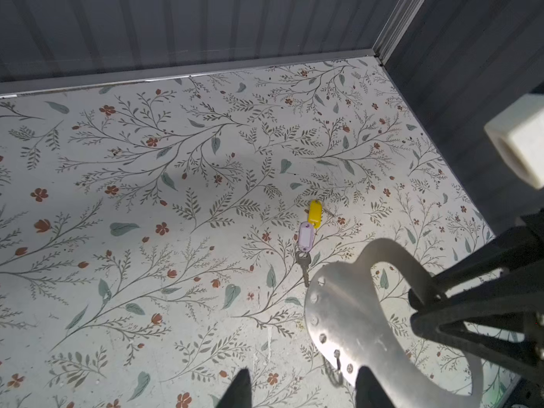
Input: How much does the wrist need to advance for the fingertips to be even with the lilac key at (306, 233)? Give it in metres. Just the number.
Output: 0.313
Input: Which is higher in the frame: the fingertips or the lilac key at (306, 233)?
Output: The lilac key at (306, 233).
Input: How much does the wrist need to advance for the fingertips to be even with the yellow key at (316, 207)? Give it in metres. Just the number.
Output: 0.352
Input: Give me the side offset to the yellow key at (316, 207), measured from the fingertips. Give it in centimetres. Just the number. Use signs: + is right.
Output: 2.5
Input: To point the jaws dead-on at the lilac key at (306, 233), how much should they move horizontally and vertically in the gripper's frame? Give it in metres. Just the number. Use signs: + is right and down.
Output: 0.007, 0.105
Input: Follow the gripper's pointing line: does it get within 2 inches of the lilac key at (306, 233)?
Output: Nope.
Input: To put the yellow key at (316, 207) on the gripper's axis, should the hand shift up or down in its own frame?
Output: down
